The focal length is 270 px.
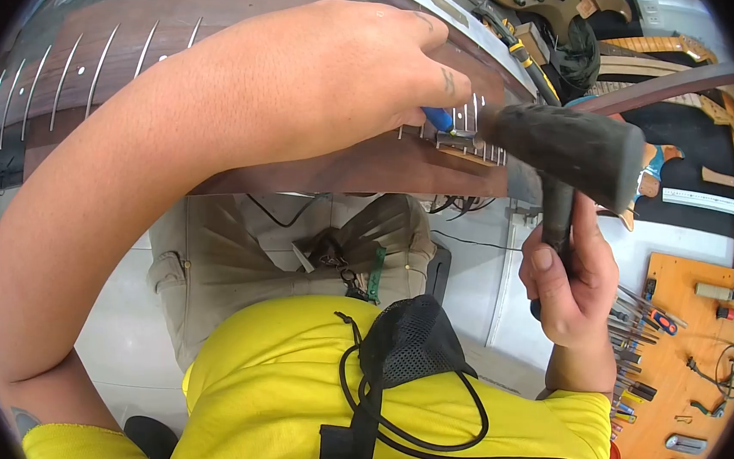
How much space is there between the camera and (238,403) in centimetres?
17.2

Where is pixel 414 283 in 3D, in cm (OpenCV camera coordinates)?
(9.6, 11.0, 52.8)

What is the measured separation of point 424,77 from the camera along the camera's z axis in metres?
0.104

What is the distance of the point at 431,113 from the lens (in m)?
0.165

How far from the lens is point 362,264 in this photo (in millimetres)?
499

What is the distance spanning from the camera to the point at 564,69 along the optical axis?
39.5 cm

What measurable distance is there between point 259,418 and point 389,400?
11.8 cm

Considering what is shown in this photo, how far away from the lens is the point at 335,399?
202mm

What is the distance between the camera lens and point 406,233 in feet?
1.810

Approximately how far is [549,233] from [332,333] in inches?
9.55

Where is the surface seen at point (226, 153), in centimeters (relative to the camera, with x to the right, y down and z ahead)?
(-5.5, -3.0, 9.1)

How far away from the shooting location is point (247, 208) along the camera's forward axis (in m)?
0.860

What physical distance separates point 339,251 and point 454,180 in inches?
12.57

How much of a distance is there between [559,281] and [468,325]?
0.899 meters

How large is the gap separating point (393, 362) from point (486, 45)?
0.392 meters

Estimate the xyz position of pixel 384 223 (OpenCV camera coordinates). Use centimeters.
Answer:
(3.8, -1.3, 57.0)

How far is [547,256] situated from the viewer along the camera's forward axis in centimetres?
15.0

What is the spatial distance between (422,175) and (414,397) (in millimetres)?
211
